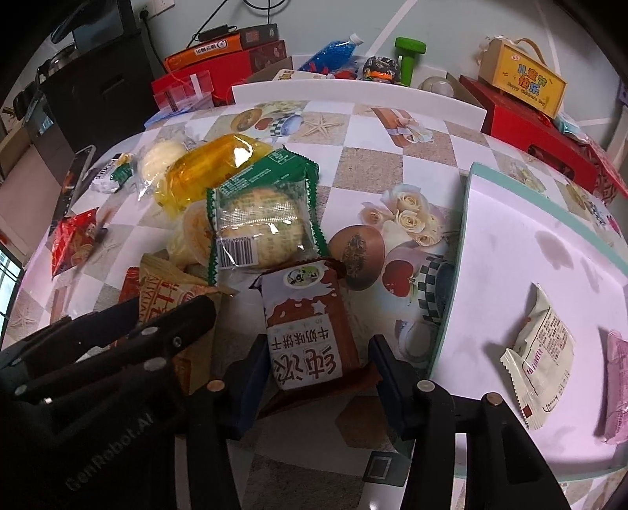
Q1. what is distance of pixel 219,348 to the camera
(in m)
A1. 0.132 m, roughly.

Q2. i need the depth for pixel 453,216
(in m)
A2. I'd say 0.175 m.

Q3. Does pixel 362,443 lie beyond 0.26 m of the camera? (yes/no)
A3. no

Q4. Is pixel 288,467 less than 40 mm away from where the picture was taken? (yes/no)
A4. no

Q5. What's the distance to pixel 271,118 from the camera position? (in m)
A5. The depth is 0.252 m.

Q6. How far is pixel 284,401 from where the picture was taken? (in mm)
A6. I'd estimate 96 mm.

